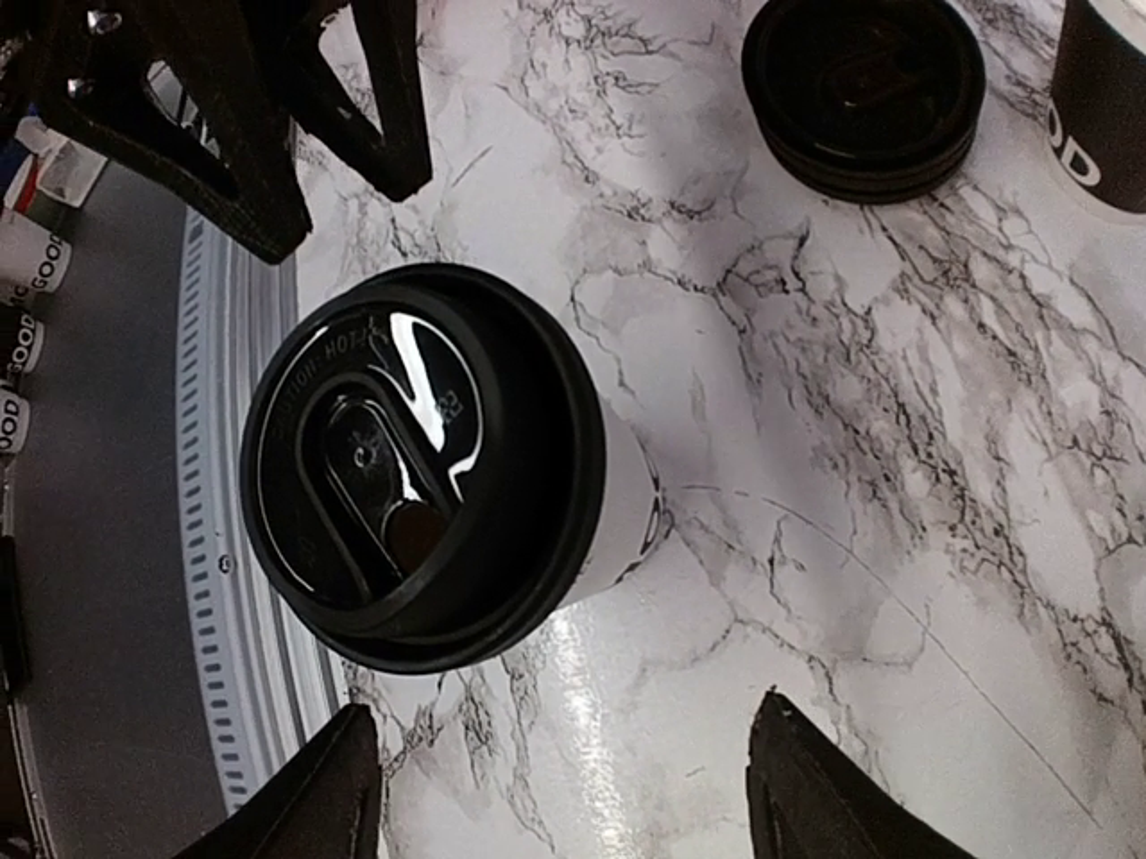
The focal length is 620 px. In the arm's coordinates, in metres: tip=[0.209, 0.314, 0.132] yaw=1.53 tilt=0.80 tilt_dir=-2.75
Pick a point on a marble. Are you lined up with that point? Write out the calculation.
Marble: at (885, 403)
Going straight down, the gripper lands at: (699, 654)
Offset right in the image ~ 0.072 m
Offset up in the image ~ 0.083 m
Image right, in the arm's axes = (cos(yaw), sin(yaw)) = (cos(1.53), sin(1.53)) = (0.041, 0.999)
Image up, in the arm's axes = (-sin(yaw), cos(yaw)) = (-0.999, 0.041)
Move = offset right * image right + offset up * image up = 0.072 * (0.041, 0.999) + 0.083 * (-0.999, 0.041) = (-0.080, 0.075) m
Goal = tip + move = (0.209, 0.314) + (-0.080, 0.075) = (0.129, 0.389) m
Length of the move = sqrt((-0.080)**2 + 0.075**2) = 0.110 m
Lined up (within 0.02 m)? 0.110 >= 0.02, so no
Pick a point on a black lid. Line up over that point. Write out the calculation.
Black lid: at (865, 88)
Going straight down, the gripper lands at: (699, 654)
Offset right in the image ~ 0.088 m
Offset up in the image ~ 0.194 m
Image right, in the arm's axes = (cos(yaw), sin(yaw)) = (cos(1.53), sin(1.53)) = (0.041, 0.999)
Image up, in the arm's axes = (-sin(yaw), cos(yaw)) = (-0.999, 0.041)
Move = offset right * image right + offset up * image up = 0.088 * (0.041, 0.999) + 0.194 * (-0.999, 0.041) = (-0.190, 0.096) m
Goal = tip + move = (0.209, 0.314) + (-0.190, 0.096) = (0.019, 0.410) m
Length of the move = sqrt((-0.190)**2 + 0.096**2) = 0.213 m
Lined up to begin with (within 0.02 m)? 0.213 >= 0.02, so no
